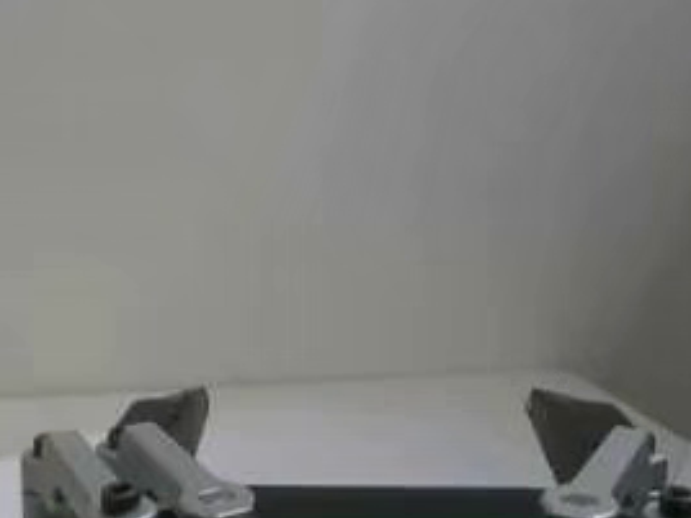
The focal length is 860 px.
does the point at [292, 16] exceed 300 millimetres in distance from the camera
yep

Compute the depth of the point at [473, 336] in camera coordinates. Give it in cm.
Roughly 71.6 centimetres.

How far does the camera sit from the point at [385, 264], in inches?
Roughly 27.5 inches from the viewpoint.

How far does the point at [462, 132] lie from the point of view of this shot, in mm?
Around 693 millimetres.

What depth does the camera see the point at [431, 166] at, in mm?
694 millimetres from the camera.

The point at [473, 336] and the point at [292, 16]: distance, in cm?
approx 29.8 centimetres

